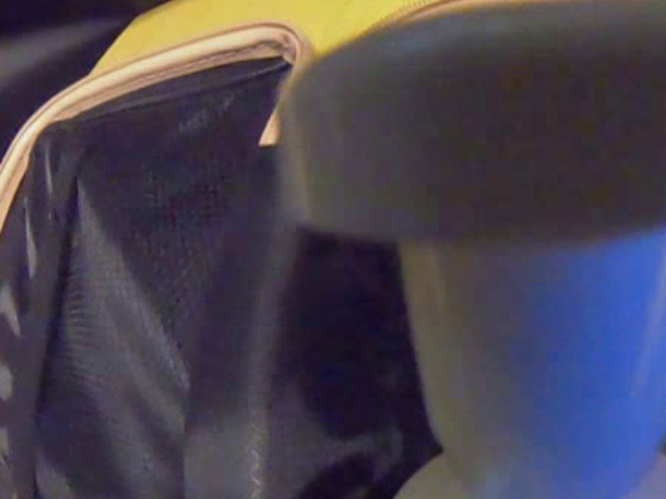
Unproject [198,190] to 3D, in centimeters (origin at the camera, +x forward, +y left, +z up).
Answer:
(18.5, 5.6, 2.6)

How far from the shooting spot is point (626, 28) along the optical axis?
0.075 m

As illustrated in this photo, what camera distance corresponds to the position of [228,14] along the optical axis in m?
0.335

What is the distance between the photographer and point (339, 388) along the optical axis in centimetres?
13.3

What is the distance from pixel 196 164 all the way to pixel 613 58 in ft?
0.525

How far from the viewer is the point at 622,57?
0.073m

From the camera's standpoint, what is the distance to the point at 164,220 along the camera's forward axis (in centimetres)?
18.8

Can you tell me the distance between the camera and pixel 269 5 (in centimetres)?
31.6

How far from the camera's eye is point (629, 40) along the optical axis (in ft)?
0.242

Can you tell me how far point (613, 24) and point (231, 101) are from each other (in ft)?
0.523

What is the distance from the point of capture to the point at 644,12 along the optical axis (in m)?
0.076

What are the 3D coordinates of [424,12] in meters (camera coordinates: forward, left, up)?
(0.253, -0.036, 0.158)

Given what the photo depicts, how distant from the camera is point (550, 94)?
0.077 m

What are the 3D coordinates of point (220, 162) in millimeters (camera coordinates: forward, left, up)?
(186, 47, 38)
